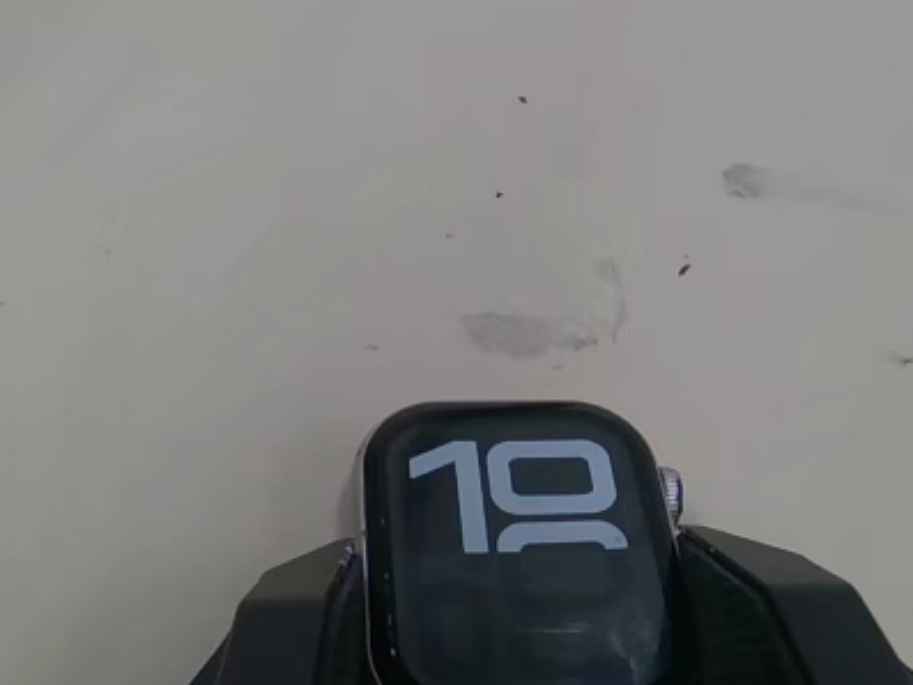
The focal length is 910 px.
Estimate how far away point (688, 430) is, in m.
0.12
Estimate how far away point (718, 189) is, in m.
0.14
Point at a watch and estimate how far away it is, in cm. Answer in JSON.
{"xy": [527, 605], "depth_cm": 9.1}
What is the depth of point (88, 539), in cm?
10.5
